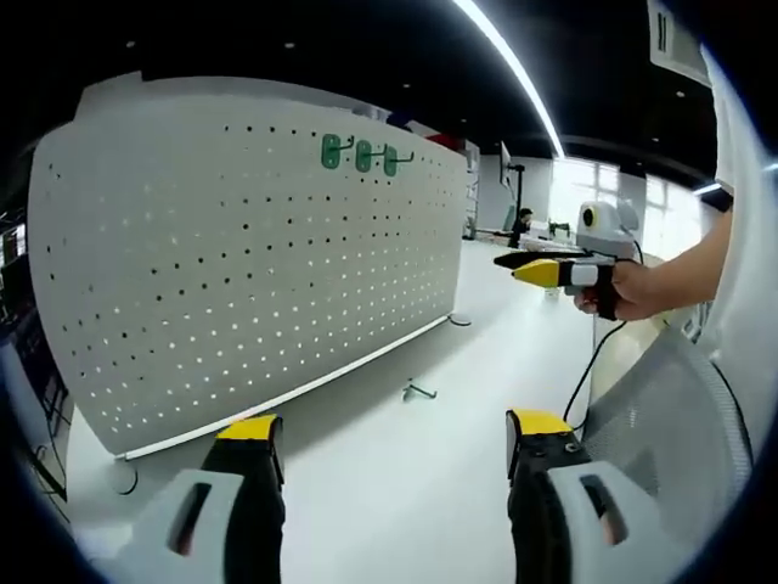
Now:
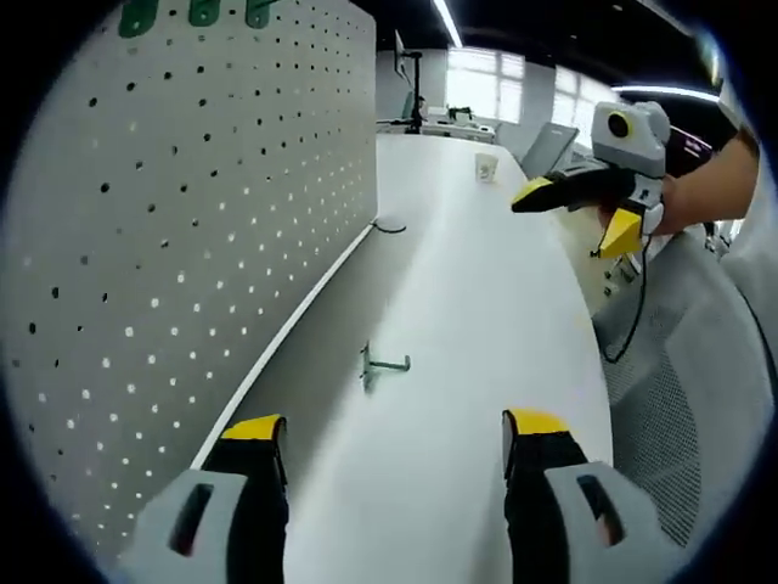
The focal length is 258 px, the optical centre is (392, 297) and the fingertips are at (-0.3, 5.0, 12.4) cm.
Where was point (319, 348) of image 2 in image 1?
[381, 374]
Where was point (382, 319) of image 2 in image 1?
[430, 369]
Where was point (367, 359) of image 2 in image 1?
[410, 383]
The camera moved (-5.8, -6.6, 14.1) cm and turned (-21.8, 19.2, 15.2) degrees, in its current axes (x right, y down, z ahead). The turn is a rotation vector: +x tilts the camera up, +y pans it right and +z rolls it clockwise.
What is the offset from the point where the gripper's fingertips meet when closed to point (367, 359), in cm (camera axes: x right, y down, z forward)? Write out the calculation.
Same point in image 1: (410, 383)
Lens distortion: small
With the camera's turn undone = (410, 383) rotated by (21.8, -19.2, -15.2) degrees = (332, 287)
Parallax in y = 287 - 359 = -72 px
Pixels from centre = 287 - 297 = -10 px
Depth = (focal length * move down - pixels from centre * move ahead) / parallax = (258 * (-6.6) - (-10) * 14.1) / (-72) = (-1702.8 - (-141)) / (-72) = -1561.8 / (-72) = 21.7 cm
Right of the camera = (x - centre x) * depth / focal length = (367 - 392) * 21.7 / 258 = -2.1 cm
Down from the camera = (y - centre y) * depth / focal length = (359 - 297) * 21.7 / 258 = 5.2 cm
From the fingertips = (right, down, depth) - fingertips = (-2.1, 5.2, 21.7) - (-0.3, 5.0, 12.4) = (-1.8, 0.2, 9.3) cm
Between the fingers? no
